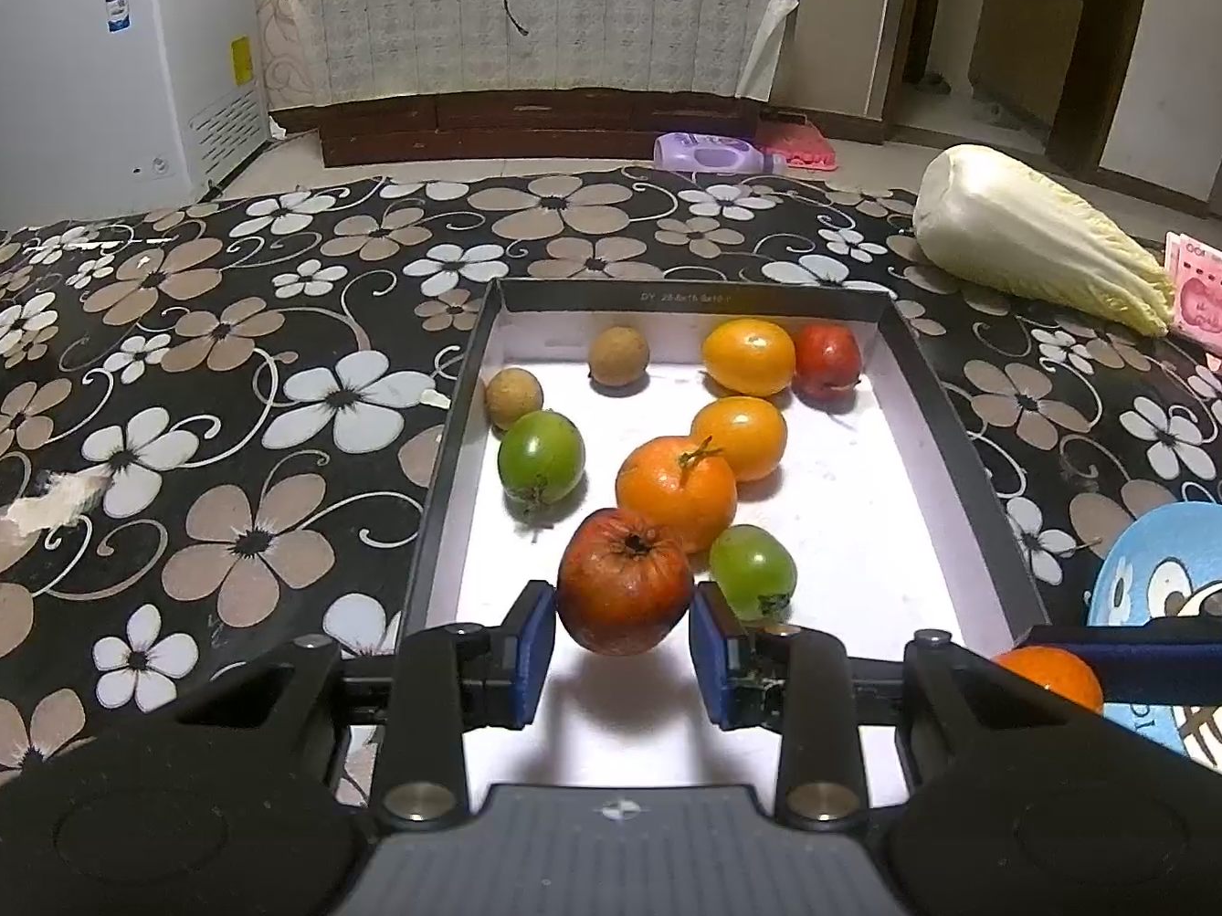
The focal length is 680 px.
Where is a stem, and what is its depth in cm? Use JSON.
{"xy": [700, 455], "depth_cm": 21.6}
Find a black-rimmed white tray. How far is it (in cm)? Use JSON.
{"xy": [945, 433], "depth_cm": 23.1}
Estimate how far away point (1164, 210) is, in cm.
211.6
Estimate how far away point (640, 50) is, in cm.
146.6
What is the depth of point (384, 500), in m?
0.242
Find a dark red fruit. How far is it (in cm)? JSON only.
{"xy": [623, 593], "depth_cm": 14.8}
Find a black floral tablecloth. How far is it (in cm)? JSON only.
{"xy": [215, 415], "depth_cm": 27.0}
